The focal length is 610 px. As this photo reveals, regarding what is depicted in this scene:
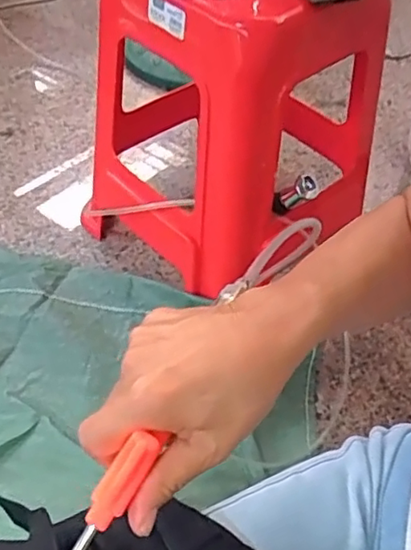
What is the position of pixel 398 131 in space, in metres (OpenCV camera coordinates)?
(0.442, -0.328, 1.420)

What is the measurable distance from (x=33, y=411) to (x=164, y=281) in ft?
1.04

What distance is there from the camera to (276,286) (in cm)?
36.0

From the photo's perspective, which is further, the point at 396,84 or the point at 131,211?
the point at 396,84

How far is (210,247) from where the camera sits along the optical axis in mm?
874

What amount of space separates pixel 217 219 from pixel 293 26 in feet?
0.86

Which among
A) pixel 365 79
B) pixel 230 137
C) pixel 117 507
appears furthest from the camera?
pixel 365 79

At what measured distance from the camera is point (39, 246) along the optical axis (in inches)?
44.46

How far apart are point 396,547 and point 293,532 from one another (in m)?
0.07

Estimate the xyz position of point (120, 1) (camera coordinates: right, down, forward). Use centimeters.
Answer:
(-11.6, -37.5, 84.6)

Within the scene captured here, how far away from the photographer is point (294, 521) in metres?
0.46

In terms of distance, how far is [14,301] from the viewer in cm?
101.5

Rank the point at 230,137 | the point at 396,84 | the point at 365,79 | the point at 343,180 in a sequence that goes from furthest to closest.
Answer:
the point at 396,84, the point at 343,180, the point at 365,79, the point at 230,137

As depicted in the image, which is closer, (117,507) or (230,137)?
(117,507)

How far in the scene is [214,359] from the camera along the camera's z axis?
1.030 feet

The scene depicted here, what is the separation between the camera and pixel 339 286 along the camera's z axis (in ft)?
1.18

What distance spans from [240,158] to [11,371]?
0.48 m

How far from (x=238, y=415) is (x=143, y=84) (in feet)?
4.15

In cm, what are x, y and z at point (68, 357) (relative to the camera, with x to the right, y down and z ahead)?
(-21.9, 13.2, 97.2)

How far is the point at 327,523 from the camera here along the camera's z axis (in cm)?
45.6

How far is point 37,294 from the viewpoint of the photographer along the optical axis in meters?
1.03

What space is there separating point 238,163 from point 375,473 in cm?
46.7

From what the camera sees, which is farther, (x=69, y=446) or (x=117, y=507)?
(x=69, y=446)
